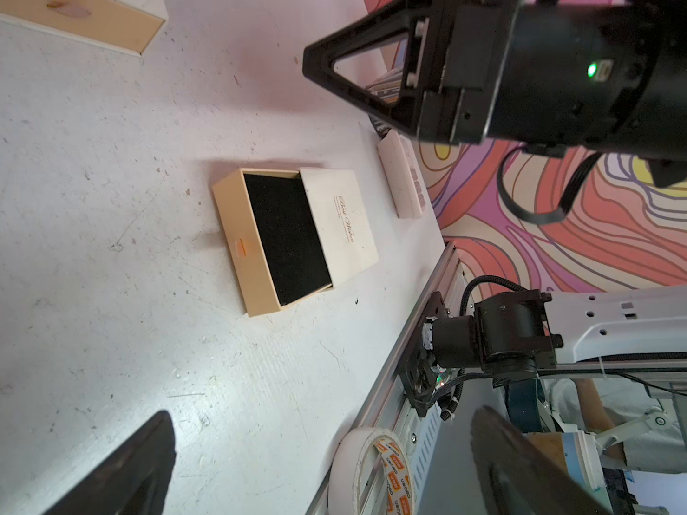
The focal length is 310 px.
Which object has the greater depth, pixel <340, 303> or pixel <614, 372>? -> pixel <614, 372>
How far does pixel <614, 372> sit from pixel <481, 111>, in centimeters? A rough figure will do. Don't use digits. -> seventy-one centimetres
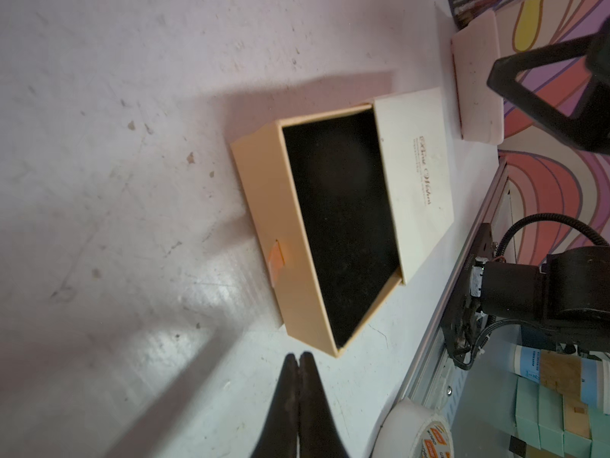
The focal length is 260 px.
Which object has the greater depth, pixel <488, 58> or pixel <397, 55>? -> pixel <488, 58>
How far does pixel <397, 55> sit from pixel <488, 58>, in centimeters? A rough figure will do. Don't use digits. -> twelve centimetres
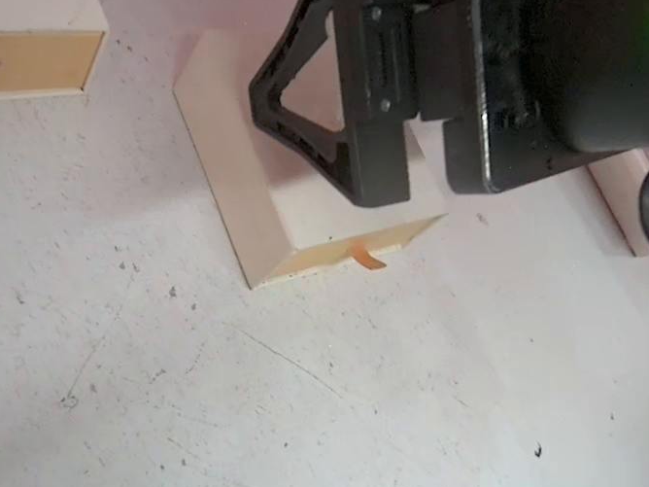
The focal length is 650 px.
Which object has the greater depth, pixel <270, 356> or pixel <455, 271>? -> pixel <455, 271>
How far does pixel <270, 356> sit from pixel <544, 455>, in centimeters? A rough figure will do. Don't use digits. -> sixteen centimetres
